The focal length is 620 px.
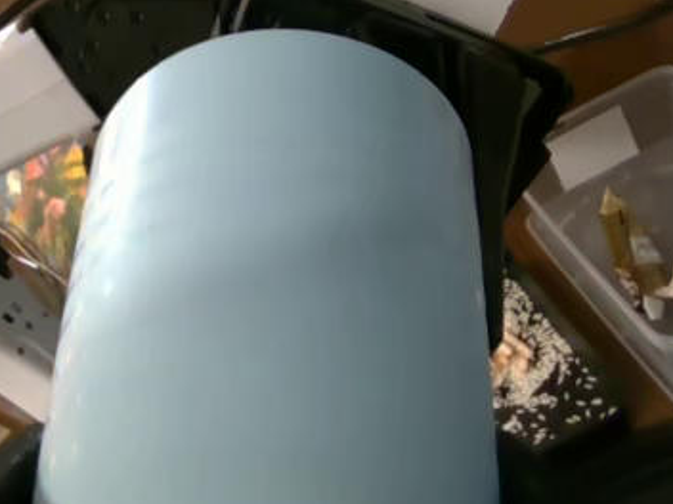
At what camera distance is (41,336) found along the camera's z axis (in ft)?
1.299

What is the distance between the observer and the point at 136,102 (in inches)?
3.79

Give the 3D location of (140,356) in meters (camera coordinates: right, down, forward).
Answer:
(-0.023, 0.012, 0.072)

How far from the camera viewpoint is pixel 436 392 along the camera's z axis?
3.05 inches

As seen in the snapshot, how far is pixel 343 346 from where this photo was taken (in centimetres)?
7.3

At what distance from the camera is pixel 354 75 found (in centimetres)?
9.3

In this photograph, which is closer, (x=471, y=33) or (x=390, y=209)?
(x=390, y=209)

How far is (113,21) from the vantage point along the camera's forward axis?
22.4cm

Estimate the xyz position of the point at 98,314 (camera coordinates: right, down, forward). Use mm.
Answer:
(-31, 8, 79)

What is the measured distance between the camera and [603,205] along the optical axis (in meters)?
0.635

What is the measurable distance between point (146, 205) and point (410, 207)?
0.118 feet

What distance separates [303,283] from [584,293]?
59.1 cm

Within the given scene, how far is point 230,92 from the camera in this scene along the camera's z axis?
88 mm

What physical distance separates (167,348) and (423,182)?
43 mm

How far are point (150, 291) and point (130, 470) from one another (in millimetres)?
21

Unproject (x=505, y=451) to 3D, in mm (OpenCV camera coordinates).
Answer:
(23, 27, 88)

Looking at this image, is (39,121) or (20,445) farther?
(39,121)

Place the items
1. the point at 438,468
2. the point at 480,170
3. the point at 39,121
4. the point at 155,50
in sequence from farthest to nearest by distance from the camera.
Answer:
the point at 39,121, the point at 155,50, the point at 480,170, the point at 438,468

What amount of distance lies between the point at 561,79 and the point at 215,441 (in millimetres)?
155

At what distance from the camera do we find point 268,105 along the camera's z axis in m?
0.086

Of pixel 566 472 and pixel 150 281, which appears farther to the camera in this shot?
pixel 566 472

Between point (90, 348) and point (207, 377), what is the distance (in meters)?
0.019

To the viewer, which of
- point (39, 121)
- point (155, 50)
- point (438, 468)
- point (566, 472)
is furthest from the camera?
point (566, 472)
